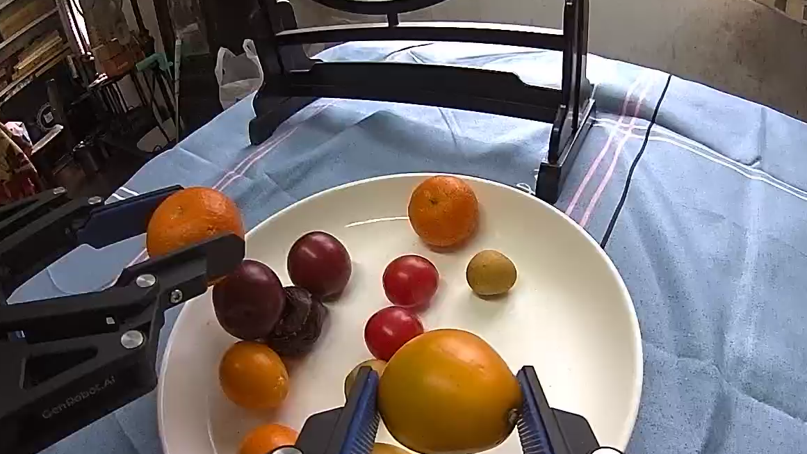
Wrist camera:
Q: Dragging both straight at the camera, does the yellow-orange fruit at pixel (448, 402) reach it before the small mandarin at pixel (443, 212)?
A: Yes.
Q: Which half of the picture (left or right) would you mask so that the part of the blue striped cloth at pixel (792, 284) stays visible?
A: Left.
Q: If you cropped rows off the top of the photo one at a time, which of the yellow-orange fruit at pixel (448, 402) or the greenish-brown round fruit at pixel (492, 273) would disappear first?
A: The greenish-brown round fruit.
